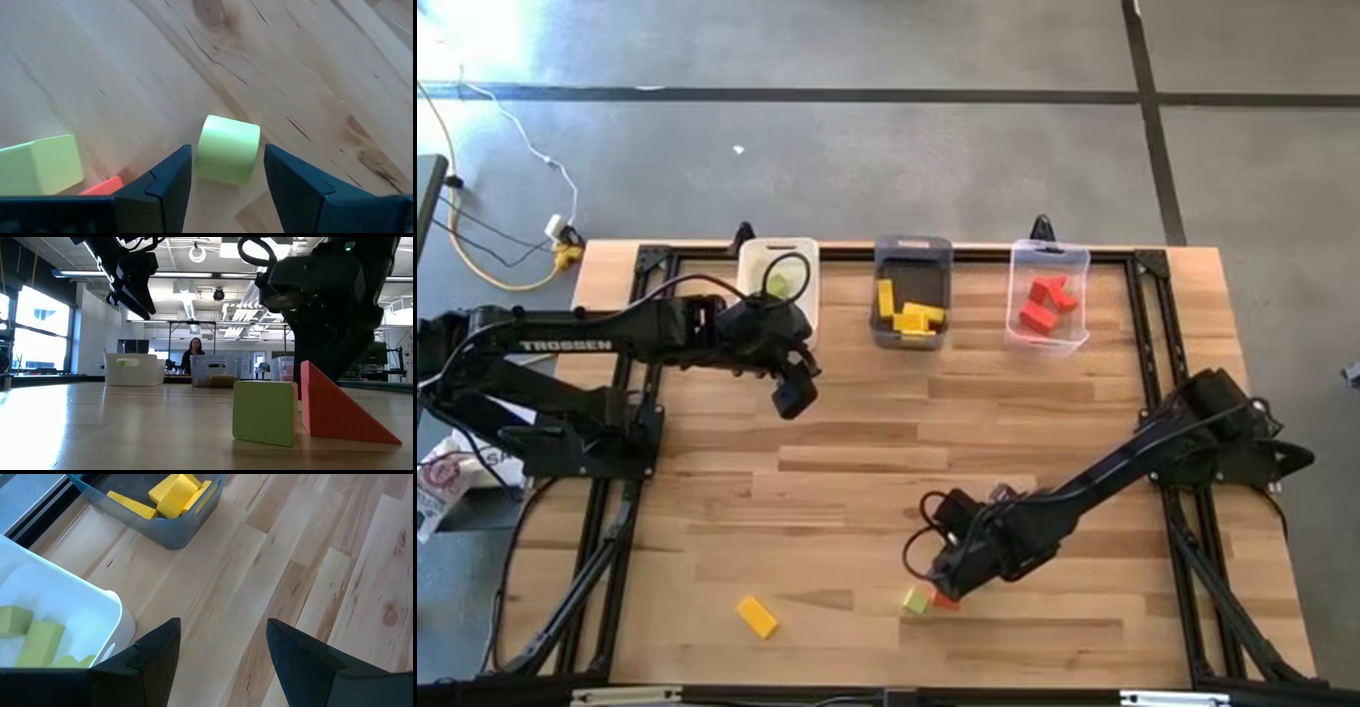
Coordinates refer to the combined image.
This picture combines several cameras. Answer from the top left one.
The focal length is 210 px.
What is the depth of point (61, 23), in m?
0.133
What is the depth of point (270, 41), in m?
0.120
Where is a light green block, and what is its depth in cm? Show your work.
Position in the image: (226, 137)
Edge pixels: (220, 182), (234, 119)
Size in pixels = sqrt((234 - 220)**2 + (182 - 119)**2) = 65 px
True size ~ 3.4 cm
Depth = focal length * true size / size in pixels = 210 * 3.4 / 65 = 11.0 cm
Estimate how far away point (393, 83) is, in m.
0.114
